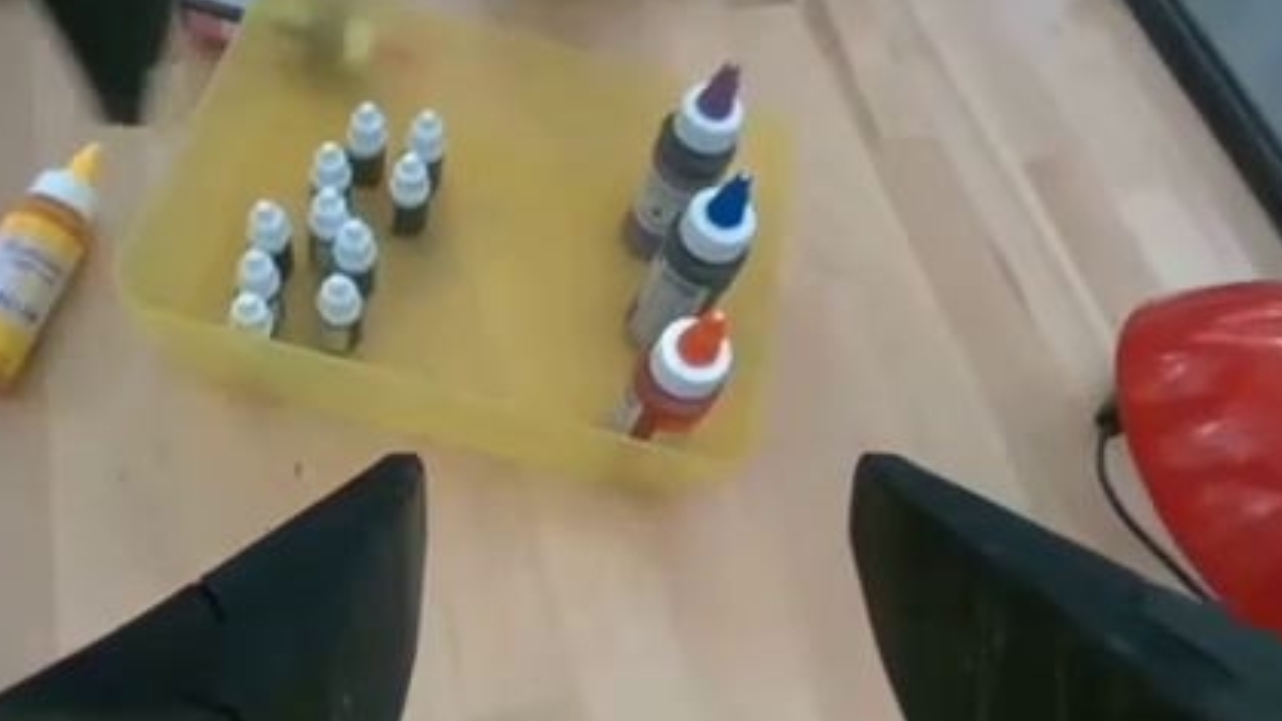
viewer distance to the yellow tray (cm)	45.1
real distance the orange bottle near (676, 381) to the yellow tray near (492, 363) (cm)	11.5
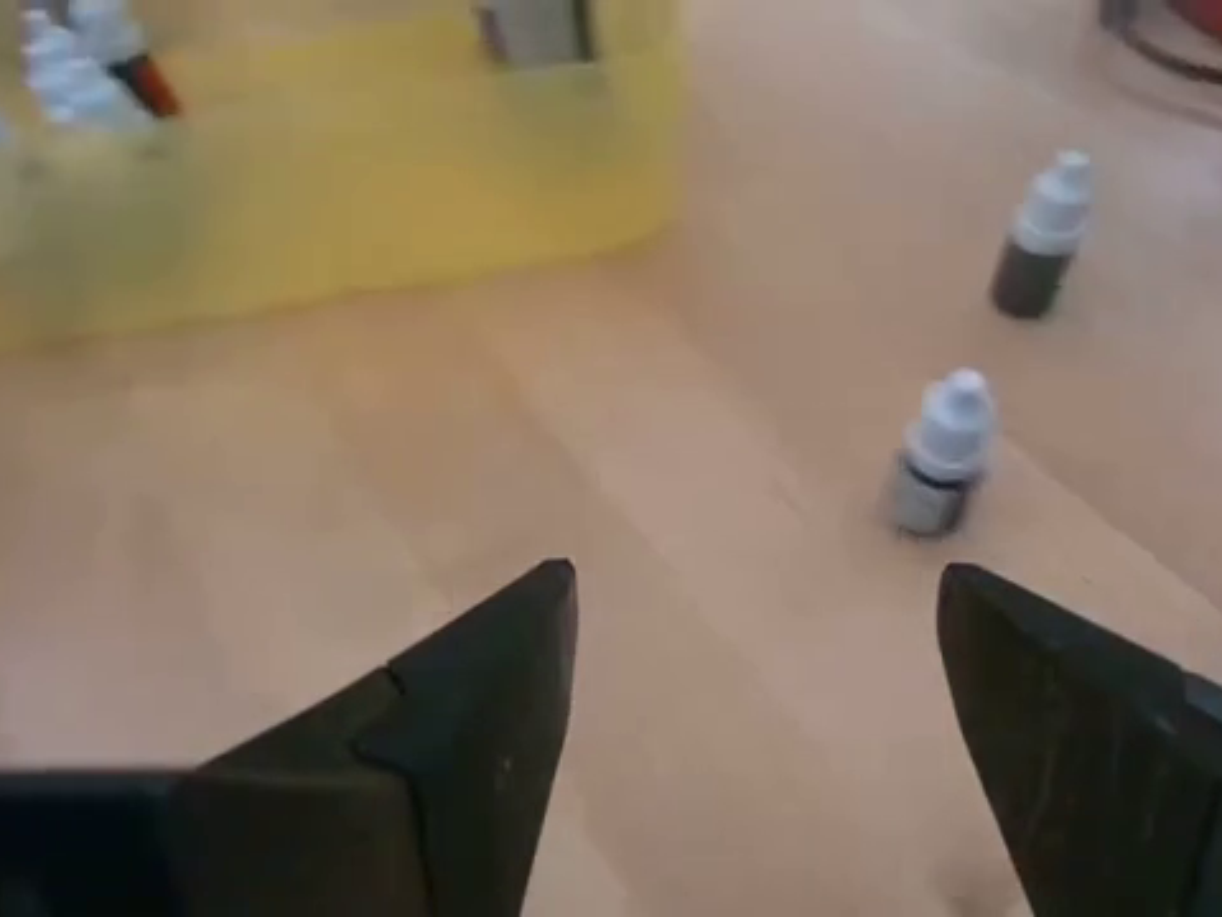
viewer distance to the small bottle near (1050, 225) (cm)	21.5
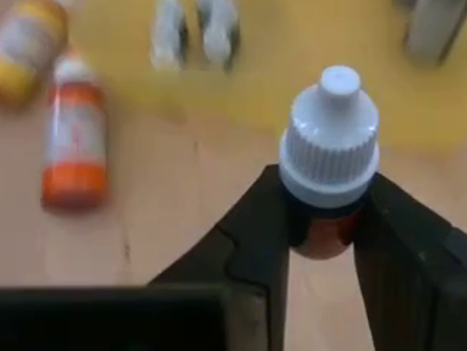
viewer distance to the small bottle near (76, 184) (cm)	25.0
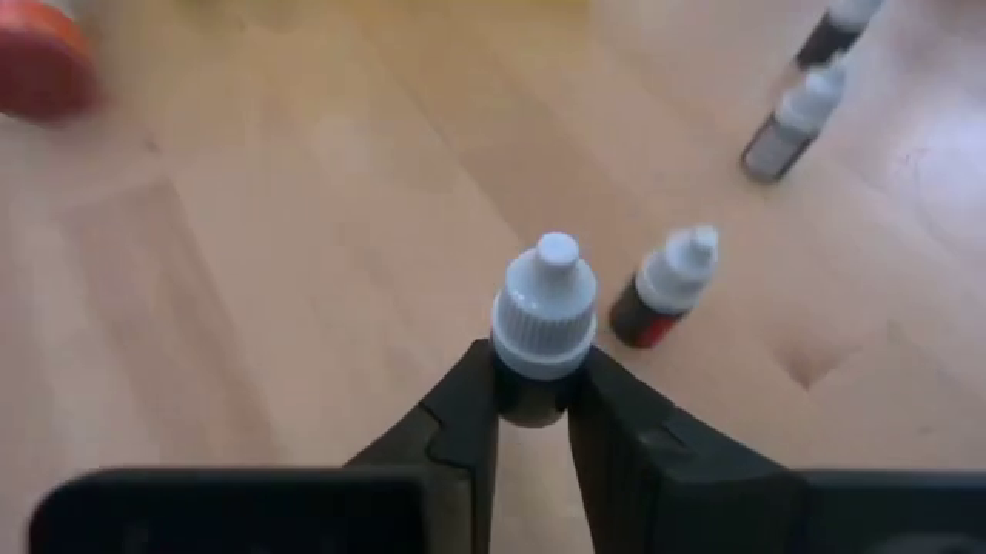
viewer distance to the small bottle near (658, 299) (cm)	12.6
